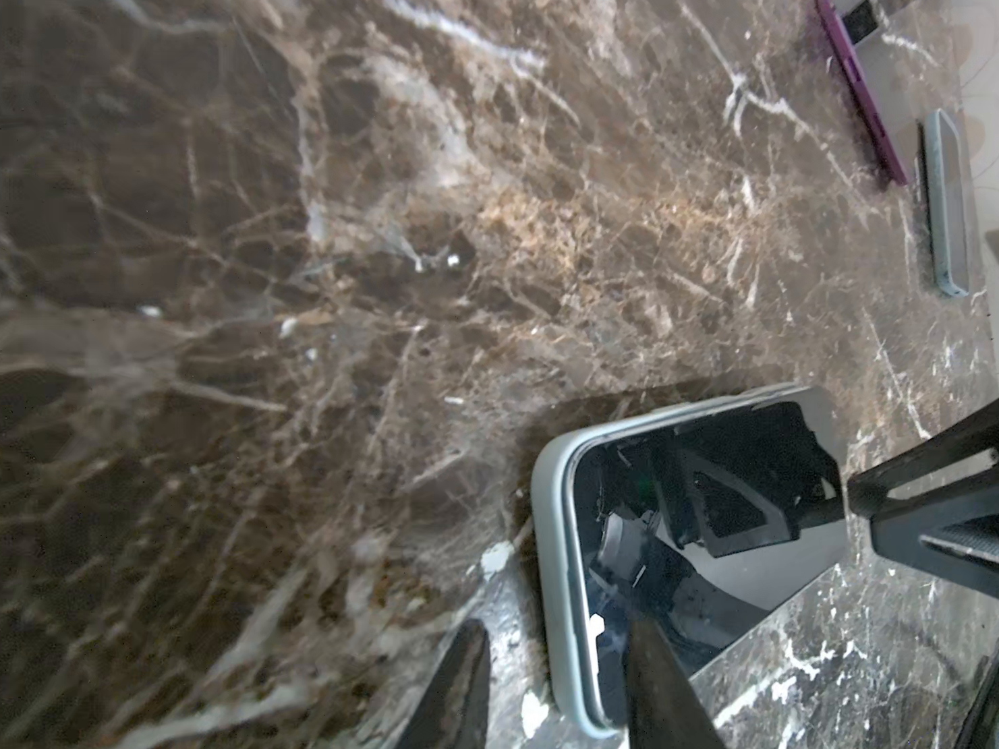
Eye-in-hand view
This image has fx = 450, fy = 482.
Measured along the approach axis, the fingertips are short of the purple-cased phone by 27.4 cm.
In the left-right direction, the purple-cased phone is displaced from the claw by 16.9 cm right.
